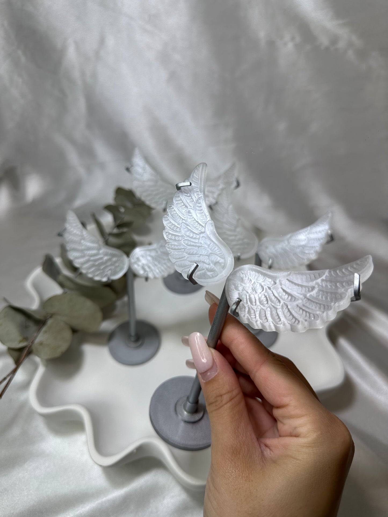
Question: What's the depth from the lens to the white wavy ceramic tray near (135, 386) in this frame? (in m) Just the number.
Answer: 0.46

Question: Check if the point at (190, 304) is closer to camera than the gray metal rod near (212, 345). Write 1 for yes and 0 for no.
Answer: 0

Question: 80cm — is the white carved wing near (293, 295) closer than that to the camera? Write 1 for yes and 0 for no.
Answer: 1

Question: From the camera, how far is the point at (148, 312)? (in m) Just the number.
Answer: 0.53

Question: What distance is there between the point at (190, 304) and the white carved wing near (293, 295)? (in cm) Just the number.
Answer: 24

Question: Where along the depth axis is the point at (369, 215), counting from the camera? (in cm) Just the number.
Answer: 63

